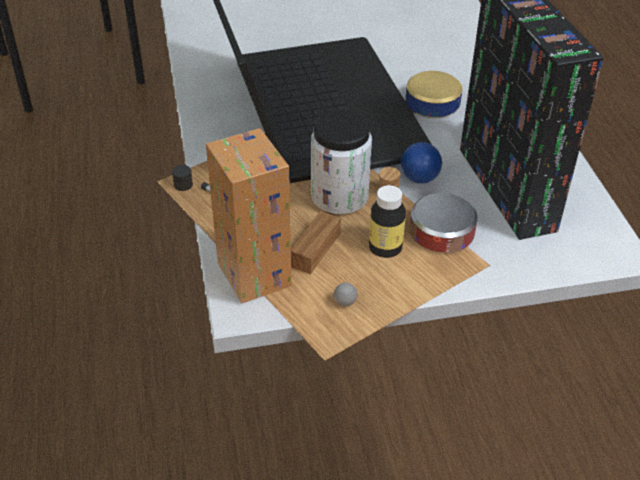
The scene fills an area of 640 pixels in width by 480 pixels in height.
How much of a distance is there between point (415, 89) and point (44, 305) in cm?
133.7

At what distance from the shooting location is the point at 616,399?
2098mm

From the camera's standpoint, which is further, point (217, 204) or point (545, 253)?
point (545, 253)

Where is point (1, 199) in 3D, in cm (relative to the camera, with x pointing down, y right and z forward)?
(-11.8, -92.5, 260.0)

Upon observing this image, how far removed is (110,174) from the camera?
8.814 feet

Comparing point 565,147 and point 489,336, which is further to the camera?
point 489,336

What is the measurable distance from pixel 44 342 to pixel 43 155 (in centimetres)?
76.4

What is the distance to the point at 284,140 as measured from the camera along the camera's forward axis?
129.1 cm

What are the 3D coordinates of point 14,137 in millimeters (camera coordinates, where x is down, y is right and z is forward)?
(-323, -961, 2816)

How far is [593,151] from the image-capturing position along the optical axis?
2785 millimetres

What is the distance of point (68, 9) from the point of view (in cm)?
340.0

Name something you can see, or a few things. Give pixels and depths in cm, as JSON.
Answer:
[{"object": "box", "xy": [528, 110], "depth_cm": 106.6}, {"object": "can", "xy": [443, 223], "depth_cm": 113.0}]

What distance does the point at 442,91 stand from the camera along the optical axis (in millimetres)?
1346

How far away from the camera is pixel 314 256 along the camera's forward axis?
3.614 feet

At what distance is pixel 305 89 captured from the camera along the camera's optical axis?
138.4 cm

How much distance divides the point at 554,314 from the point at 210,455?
0.942m

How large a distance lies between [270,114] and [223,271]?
325 mm

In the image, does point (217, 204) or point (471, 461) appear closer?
point (217, 204)
